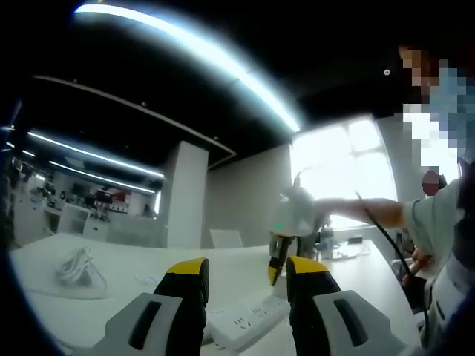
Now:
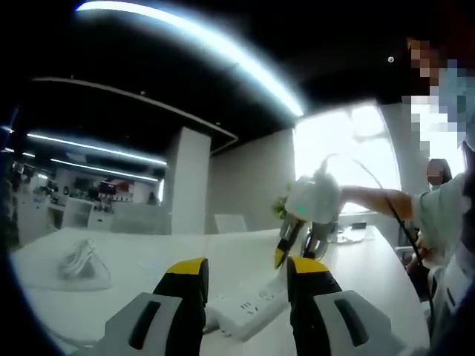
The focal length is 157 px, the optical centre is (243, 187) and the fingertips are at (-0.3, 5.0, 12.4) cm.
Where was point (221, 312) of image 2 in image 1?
[215, 327]
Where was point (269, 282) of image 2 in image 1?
[264, 300]
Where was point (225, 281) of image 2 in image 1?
[220, 297]
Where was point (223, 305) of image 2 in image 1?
[217, 320]
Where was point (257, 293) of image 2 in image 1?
[251, 309]
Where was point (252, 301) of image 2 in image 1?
[245, 317]
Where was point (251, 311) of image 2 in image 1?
[244, 326]
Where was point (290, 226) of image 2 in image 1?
[278, 243]
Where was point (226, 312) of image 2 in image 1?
[220, 327]
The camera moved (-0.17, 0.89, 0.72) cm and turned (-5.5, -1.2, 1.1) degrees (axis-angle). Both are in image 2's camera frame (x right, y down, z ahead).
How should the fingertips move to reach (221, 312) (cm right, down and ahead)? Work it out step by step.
Match in image 1: (215, 327)
Lens distortion: too large to triangulate
Estimated depth ≈ 15.4 cm
Right of the camera ≈ -2.9 cm
Down from the camera ≈ 16.2 cm
Offset = (right, down, depth) − fingertips = (-2.9, 16.2, 15.4) − (-0.3, 5.0, 12.4) = (-2.6, 11.2, 3.0) cm
If I closed now, would that point be between the fingertips? no
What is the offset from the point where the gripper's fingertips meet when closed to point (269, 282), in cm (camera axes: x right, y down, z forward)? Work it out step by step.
Match in image 1: (264, 300)
Lens distortion: too large to triangulate
Estimated depth ≈ 25.6 cm
Right of the camera ≈ 4.9 cm
Down from the camera ≈ 18.2 cm
Offset = (right, down, depth) − fingertips = (4.9, 18.2, 25.6) − (-0.3, 5.0, 12.4) = (5.2, 13.2, 13.2) cm
If I closed now, would that point be between the fingertips? no
